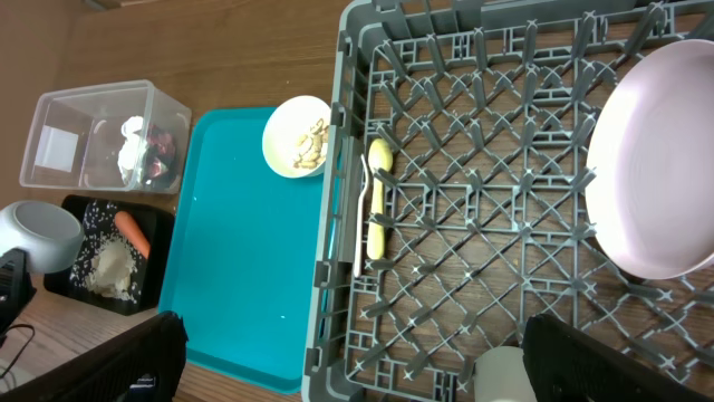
Estimate the distance between the camera and point (205, 240). No need to be exact. Answer: Roughly 597 millimetres.
So how far away from us is point (532, 241) in this picture? No need to be exact. Answer: Somewhere near 404 millimetres.
Going by depth from the camera, is point (147, 165) the nearer one relative to point (433, 60)? Answer: no
Who's farther from the camera here, point (510, 66) or point (78, 275)? Answer: My answer is point (78, 275).
680 millimetres: is point (515, 266) farther than that from the camera? Answer: no
